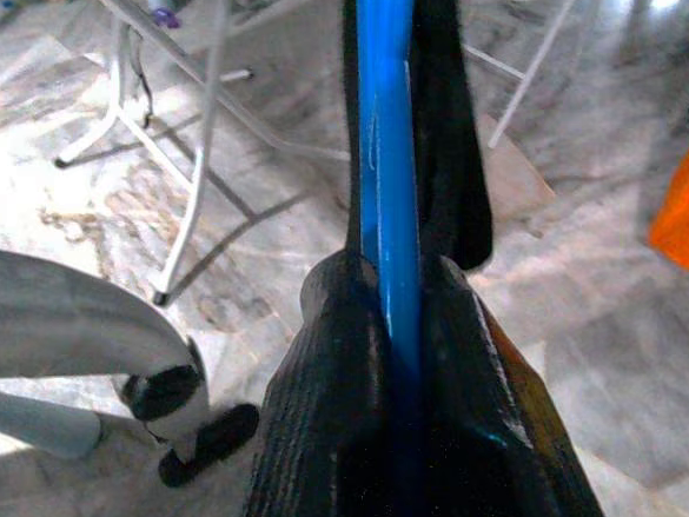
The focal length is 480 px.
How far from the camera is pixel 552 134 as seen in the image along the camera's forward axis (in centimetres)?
119.9

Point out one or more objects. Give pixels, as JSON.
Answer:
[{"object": "blue hanger", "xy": [384, 214]}]

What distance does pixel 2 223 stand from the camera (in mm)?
1140

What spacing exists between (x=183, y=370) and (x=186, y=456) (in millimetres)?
319

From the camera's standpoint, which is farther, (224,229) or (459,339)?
(224,229)

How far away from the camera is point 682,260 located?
0.944 m

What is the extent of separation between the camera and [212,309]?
0.987 meters

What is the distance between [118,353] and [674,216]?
38.69 inches

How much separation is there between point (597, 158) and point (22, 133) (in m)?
1.506

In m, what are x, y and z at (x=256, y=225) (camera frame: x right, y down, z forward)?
(-0.199, -0.075, 1.089)

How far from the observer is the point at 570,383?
863 millimetres

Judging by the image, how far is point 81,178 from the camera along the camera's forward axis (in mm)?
1203

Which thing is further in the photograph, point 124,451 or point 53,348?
point 124,451

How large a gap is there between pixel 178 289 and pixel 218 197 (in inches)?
9.87

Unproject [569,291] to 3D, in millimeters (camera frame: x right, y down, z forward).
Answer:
(460, 68, 959)

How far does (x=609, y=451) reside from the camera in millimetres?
800

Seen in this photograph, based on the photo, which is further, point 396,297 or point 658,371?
point 658,371

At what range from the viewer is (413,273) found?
0.075 metres
